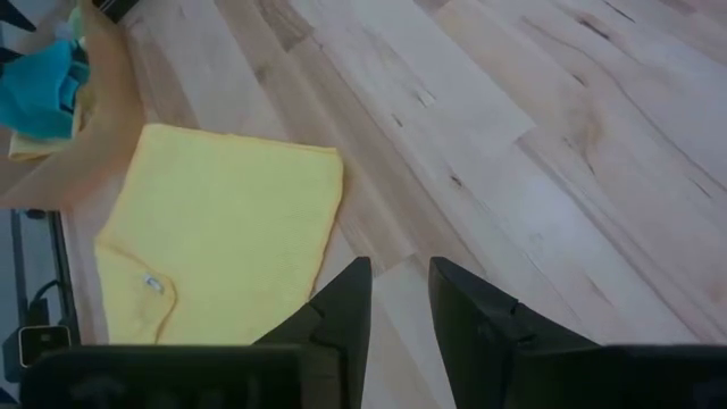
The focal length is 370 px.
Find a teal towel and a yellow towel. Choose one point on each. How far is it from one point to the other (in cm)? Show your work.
Teal towel: pixel (43, 77), depth ~ 44.1 cm
Yellow towel: pixel (212, 238), depth ~ 36.4 cm
Gap across the image ~ 30.2 cm
Depth gap = 44.1 - 36.4 = 7.7 cm
Straight-line distance = sqrt(gap across the image**2 + depth gap**2) = sqrt(30.2**2 + 7.7**2) = 31.2 cm
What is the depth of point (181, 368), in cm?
3.5
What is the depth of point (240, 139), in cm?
38.7
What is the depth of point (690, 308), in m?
0.22
